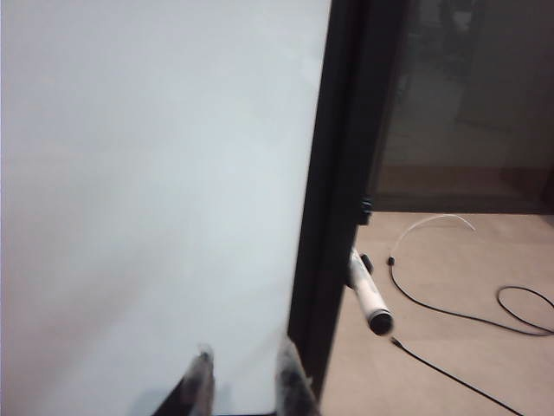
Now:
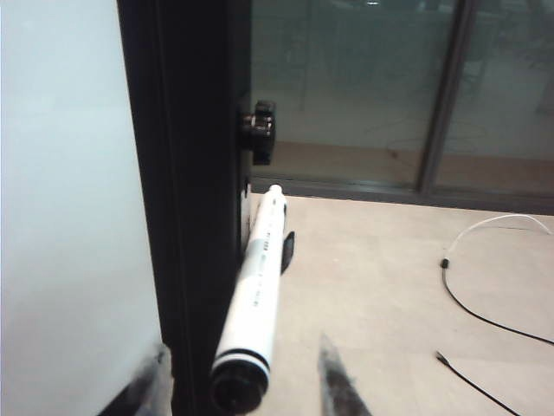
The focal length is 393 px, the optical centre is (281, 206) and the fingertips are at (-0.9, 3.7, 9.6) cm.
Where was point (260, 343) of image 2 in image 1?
[386, 306]
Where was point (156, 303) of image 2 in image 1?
[289, 303]
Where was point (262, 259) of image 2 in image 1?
[363, 270]
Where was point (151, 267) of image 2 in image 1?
[293, 280]
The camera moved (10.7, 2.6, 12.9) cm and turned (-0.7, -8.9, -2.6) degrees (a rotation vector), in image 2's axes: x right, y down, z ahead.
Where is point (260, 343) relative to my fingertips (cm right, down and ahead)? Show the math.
Match in image 1: (386, 306)
Lens distortion: small
Without the rotation = (386, 306) rotated by (0.7, 8.9, 2.6) degrees = (449, 313)
Parallax in x = 449 - 260 = 189 px
Pixels from centre = 449 - 281 = 168 px
Depth = (focal length × move right - pixels from centre × move ahead) / parallax = (393 × 10.7 - 168 × 12.9) / 189 = (4205.1 - 2167.2) / 189 = 2037.9 / 189 = 10.8 cm
Right of the camera = (x - centre x) × depth / focal length = (260 - 281) × 10.8 / 393 = -0.6 cm
Down from the camera = (y - centre y) × depth / focal length = (343 - 206) × 10.8 / 393 = 3.8 cm
From the fingertips = (right, down, depth) - fingertips = (-0.6, 3.8, 10.8) - (-0.9, 3.7, 9.6) = (0.3, 0.1, 1.2) cm
Between the fingers? maybe
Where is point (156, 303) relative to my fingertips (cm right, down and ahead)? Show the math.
Match in image 1: (289, 303)
Lens distortion: small
Without the rotation = (289, 303) rotated by (0.7, 8.9, 2.6) degrees = (346, 301)
Parallax in x = 346 - 156 = 190 px
Pixels from centre = 346 - 281 = 65 px
Depth = (focal length × move right - pixels from centre × move ahead) / parallax = (393 × 10.7 - 65 × 12.9) / 190 = (4205.1 - 838.5) / 190 = 3366.6 / 190 = 17.7 cm
Right of the camera = (x - centre x) × depth / focal length = (156 - 281) × 17.7 / 393 = -5.6 cm
Down from the camera = (y - centre y) × depth / focal length = (303 - 206) × 17.7 / 393 = 4.4 cm
From the fingertips = (right, down, depth) - fingertips = (-5.6, 4.4, 17.7) - (-0.9, 3.7, 9.6) = (-4.7, 0.7, 8.1) cm
Between the fingers? no
